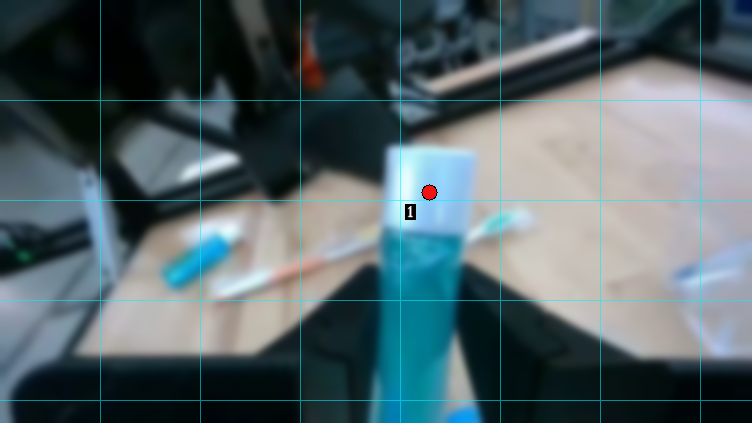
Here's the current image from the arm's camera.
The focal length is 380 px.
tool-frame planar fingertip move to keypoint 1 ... Right by 0.1 centimetres and up by 2.9 centimetres
